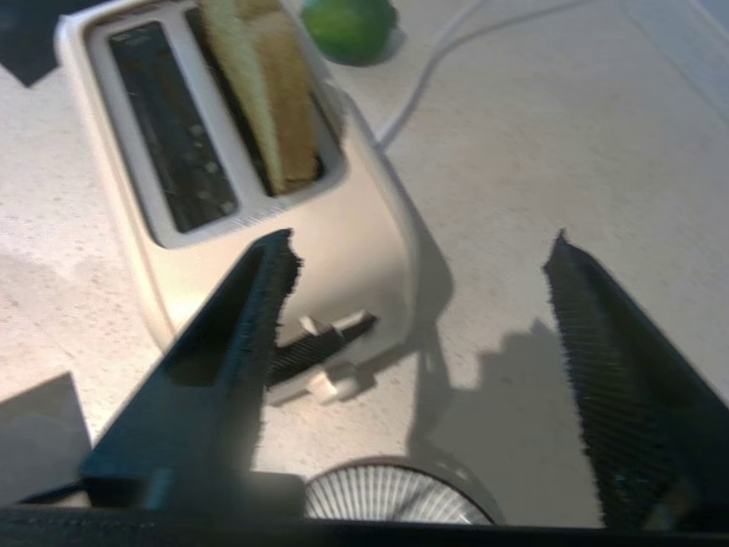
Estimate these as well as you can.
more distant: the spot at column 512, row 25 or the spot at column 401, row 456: The spot at column 512, row 25.
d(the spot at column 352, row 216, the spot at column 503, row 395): 0.21 m.
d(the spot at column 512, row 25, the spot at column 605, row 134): 0.15 m.
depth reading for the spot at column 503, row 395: 0.36 m.
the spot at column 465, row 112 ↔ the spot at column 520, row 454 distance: 0.30 m.
